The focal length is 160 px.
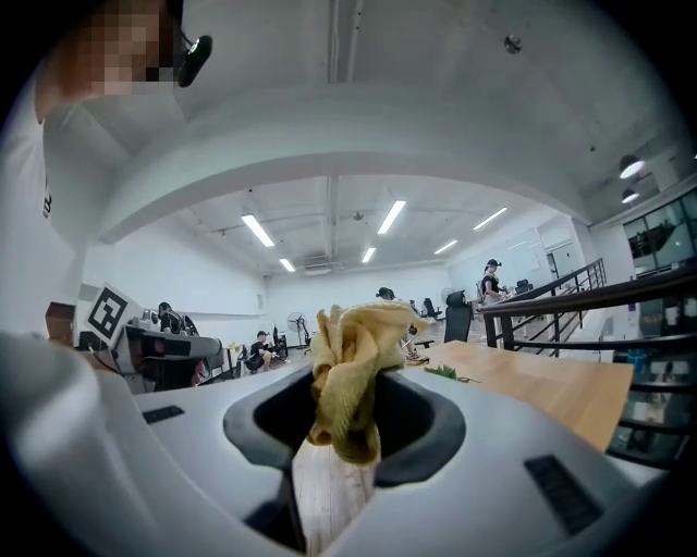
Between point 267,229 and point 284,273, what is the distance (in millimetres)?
2551

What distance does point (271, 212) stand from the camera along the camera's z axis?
307.2 cm

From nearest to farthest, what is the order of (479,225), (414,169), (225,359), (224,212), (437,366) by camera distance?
1. (437,366)
2. (414,169)
3. (224,212)
4. (225,359)
5. (479,225)

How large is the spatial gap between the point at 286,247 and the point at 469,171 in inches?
179.90

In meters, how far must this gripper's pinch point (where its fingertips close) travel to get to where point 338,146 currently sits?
1.254

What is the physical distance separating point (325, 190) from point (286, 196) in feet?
2.345

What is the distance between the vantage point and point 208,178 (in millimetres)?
811

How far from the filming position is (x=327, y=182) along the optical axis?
260.7 cm

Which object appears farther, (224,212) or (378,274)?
(378,274)

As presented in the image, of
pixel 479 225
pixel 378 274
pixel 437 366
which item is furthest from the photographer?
pixel 378 274

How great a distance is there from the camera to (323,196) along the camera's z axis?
294.2cm

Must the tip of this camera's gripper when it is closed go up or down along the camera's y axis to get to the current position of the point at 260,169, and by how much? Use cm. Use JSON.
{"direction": "up", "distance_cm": 80.9}

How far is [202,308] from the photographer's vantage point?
2.838 meters

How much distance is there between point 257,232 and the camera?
2.725 m

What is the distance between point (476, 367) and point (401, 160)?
4.551ft

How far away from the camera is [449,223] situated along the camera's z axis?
15.808ft

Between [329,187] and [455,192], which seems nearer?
[329,187]

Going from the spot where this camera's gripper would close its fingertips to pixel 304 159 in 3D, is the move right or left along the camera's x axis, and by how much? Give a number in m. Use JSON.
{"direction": "left", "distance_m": 0.270}

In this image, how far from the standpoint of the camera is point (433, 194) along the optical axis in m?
3.403

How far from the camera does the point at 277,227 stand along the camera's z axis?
3.638m

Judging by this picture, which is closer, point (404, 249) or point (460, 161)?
point (460, 161)

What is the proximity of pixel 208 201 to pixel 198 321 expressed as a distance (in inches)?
93.37

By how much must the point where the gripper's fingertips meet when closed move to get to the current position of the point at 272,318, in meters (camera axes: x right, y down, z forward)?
(-2.706, 1.233, 5.546)

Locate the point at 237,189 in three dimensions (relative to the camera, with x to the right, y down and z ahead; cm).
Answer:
(-81.4, -69.6, 100.2)

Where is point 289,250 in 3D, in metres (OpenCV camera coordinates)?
(-1.804, -1.002, 4.912)

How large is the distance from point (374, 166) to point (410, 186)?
266.3cm

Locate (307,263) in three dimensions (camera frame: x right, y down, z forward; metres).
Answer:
(-1.412, -0.684, 5.760)
